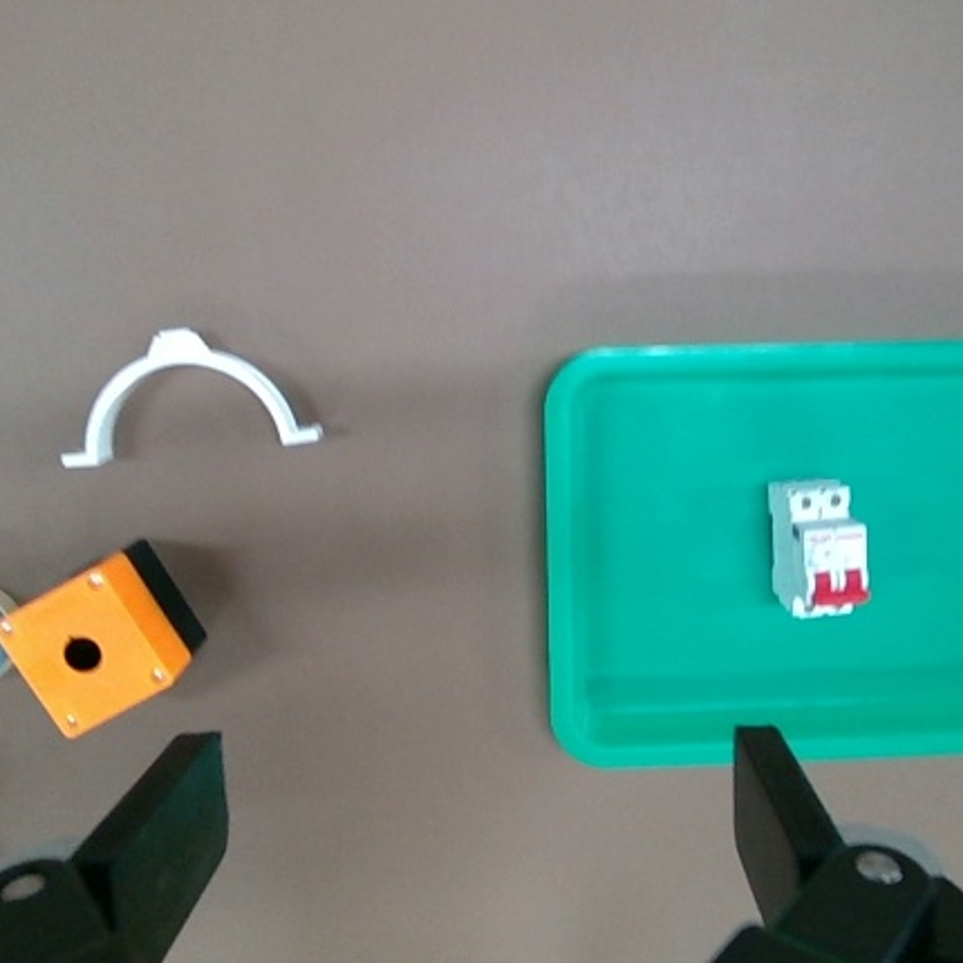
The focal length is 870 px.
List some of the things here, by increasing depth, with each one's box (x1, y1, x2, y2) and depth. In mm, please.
1. white circuit breaker: [768, 479, 869, 618], 486 mm
2. white plastic arch: [63, 327, 322, 468], 503 mm

